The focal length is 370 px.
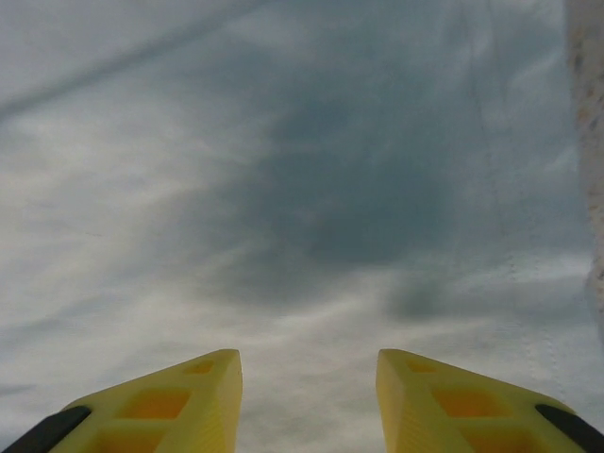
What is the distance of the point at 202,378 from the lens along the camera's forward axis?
0.074m

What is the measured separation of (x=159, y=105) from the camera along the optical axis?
0.328 ft

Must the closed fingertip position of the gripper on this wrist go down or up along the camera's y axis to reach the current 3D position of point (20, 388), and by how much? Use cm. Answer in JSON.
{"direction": "down", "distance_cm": 2.1}

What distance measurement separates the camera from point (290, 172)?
10.2 centimetres

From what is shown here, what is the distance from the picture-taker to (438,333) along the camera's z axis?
112 mm

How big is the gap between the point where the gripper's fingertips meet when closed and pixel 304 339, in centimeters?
2.3

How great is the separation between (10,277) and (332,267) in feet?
0.336

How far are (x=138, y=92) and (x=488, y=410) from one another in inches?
4.35

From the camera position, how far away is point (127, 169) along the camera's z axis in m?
0.105

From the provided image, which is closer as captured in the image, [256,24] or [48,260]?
[256,24]

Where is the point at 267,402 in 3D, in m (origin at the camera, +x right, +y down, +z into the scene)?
(-0.012, 0.057, 0.123)

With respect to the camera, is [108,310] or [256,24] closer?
[256,24]

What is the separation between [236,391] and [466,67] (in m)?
0.098

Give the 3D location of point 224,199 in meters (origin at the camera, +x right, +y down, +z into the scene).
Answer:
(-0.023, -0.009, 0.106)

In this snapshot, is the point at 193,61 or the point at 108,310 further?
the point at 108,310

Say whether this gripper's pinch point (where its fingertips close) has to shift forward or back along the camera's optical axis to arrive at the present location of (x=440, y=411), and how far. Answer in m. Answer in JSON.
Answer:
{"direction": "back", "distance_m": 0.031}

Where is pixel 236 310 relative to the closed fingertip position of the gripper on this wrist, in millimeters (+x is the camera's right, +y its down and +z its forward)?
(-22, -10, 21)

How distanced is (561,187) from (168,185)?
108mm

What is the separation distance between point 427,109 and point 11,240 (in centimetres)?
12.9

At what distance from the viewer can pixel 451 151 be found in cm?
9.8

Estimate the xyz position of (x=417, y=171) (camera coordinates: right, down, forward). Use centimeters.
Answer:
(3.1, -1.6, 10.0)

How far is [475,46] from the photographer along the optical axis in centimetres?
9.1

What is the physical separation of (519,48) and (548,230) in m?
0.049

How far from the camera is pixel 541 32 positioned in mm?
90

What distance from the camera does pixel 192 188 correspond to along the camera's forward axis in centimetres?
10.5
